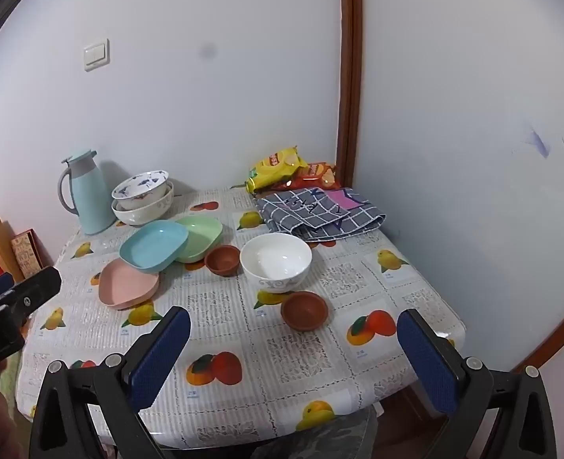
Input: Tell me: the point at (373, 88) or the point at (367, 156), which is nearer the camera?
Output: point at (373, 88)
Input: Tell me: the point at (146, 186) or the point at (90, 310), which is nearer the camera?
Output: point at (90, 310)
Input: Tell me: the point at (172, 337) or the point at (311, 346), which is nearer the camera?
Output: point at (172, 337)
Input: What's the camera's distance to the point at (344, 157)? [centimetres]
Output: 83.5
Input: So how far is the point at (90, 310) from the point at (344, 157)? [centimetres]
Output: 88.0
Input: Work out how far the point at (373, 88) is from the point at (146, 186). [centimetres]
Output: 76.1
